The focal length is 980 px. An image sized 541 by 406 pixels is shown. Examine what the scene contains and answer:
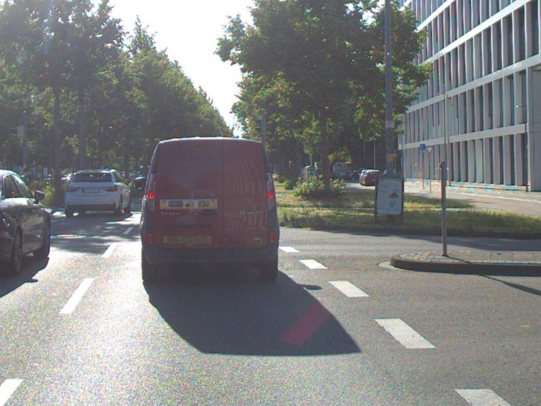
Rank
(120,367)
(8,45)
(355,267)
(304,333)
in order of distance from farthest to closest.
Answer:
1. (8,45)
2. (355,267)
3. (304,333)
4. (120,367)

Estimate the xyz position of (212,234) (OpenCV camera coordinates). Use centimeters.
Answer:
(-69, 36, 1166)

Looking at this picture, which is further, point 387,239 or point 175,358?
point 387,239

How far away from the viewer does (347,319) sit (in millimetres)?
9521

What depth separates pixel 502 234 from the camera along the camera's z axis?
2179 cm

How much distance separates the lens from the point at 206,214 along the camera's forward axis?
1164 cm

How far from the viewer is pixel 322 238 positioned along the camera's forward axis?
66.8 feet

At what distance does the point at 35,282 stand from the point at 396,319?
5.09 meters

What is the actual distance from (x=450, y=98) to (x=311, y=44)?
43258mm

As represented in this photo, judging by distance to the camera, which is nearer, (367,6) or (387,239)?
(387,239)

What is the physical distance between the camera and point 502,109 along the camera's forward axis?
207 ft

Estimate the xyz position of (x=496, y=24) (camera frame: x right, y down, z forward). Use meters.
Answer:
(14.40, -10.89, 62.77)

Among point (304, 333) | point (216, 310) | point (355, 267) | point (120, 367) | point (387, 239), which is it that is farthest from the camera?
point (387, 239)

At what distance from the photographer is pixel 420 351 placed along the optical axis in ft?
26.3

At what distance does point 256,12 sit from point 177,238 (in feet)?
96.2

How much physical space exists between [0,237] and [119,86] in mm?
37809

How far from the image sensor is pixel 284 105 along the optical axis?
43.5 meters

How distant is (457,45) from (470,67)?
3.26 metres

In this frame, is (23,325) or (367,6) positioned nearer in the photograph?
(23,325)

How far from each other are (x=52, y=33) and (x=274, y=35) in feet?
33.3

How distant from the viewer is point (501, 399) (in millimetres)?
6558

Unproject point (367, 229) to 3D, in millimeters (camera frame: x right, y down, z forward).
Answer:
(2338, 606, 23744)

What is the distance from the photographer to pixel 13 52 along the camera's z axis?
132 feet
